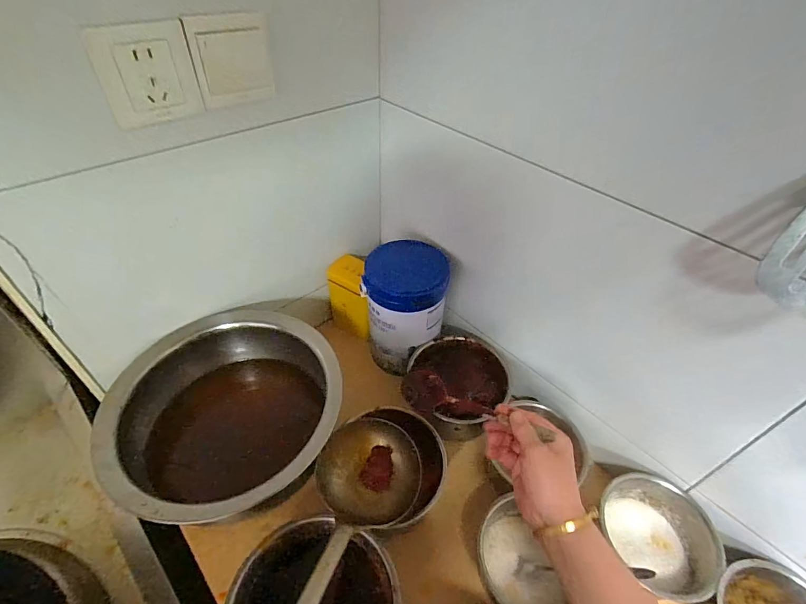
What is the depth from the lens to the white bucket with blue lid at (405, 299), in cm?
67.3
